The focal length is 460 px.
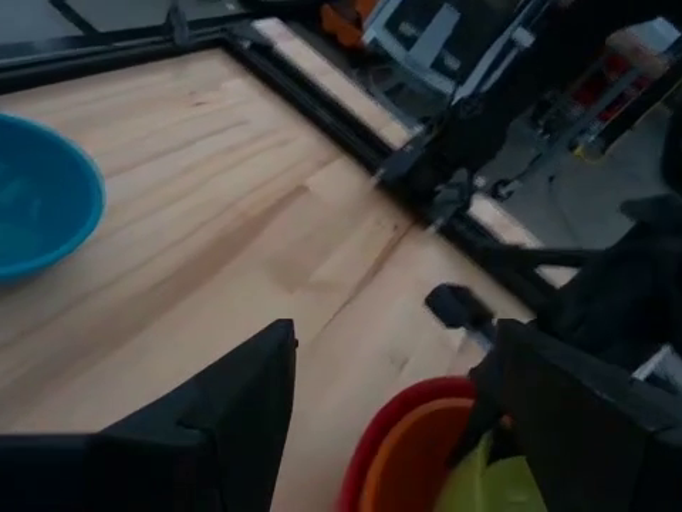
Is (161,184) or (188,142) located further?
(188,142)

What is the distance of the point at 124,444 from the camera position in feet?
0.135

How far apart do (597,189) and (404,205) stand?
11.328 ft

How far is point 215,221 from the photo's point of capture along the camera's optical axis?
0.496 metres

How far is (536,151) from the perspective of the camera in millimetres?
3397

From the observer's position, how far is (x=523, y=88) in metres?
0.507

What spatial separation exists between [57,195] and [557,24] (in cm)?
48.4

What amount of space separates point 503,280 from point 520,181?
249.3cm

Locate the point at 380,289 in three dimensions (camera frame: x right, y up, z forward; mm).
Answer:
(47, -40, 550)

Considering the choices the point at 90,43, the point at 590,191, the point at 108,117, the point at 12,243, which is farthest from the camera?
the point at 590,191

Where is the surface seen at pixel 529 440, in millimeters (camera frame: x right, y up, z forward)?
(37, -36, 88)

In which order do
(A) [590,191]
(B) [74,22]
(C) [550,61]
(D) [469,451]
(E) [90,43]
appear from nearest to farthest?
(D) [469,451]
(C) [550,61]
(E) [90,43]
(B) [74,22]
(A) [590,191]

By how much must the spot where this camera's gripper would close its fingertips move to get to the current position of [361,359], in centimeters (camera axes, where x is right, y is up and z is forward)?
(0.7, -8.6, 36.6)

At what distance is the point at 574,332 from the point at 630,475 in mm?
228

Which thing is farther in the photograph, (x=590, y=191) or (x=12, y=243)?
(x=590, y=191)

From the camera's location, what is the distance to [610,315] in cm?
25.4

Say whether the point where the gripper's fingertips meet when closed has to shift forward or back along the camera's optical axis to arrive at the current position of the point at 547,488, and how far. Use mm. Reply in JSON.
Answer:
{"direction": "back", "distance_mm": 28}

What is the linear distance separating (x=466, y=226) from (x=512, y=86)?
0.231 metres

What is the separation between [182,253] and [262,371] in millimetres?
401

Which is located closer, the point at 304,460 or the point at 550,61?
the point at 304,460

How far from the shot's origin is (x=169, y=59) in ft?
2.056

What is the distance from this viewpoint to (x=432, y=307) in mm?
326

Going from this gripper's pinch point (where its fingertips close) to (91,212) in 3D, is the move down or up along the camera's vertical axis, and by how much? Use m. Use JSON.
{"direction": "up", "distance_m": 0.053}

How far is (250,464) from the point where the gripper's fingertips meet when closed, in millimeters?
47

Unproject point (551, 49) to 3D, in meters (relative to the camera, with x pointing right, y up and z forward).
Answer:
(0.216, 0.211, 0.461)

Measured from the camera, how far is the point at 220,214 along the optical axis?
0.506 m

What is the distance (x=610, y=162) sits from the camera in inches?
157.79
